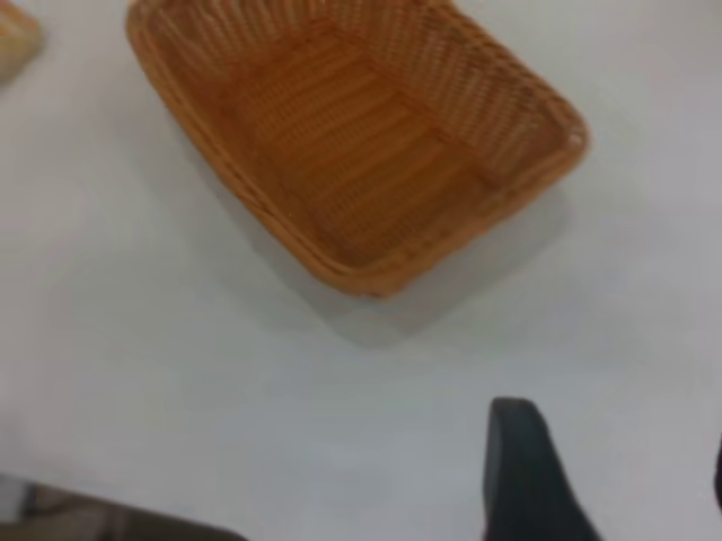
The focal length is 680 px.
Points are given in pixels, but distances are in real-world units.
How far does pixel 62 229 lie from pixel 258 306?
169mm

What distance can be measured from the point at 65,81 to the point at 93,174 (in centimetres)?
10.5

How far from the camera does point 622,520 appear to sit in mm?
403

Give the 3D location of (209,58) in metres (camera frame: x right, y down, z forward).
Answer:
(-0.114, -0.171, 0.540)

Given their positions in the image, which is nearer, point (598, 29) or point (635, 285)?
point (635, 285)

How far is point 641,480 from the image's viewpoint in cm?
41.2

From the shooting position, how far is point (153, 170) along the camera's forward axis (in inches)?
21.40

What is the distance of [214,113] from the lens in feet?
1.752

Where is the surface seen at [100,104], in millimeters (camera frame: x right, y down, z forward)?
(-212, -144, 578)

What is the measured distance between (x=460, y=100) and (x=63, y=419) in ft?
1.155

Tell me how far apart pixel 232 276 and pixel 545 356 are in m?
0.224

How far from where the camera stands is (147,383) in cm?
46.6

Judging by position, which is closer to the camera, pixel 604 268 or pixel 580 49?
pixel 604 268

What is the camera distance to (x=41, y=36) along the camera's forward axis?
0.615 m

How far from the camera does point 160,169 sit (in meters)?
0.544

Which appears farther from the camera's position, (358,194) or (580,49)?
(580,49)

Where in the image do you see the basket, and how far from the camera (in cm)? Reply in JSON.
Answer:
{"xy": [355, 129], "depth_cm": 53.0}

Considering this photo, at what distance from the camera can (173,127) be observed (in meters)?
0.561

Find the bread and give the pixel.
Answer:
(14, 38)
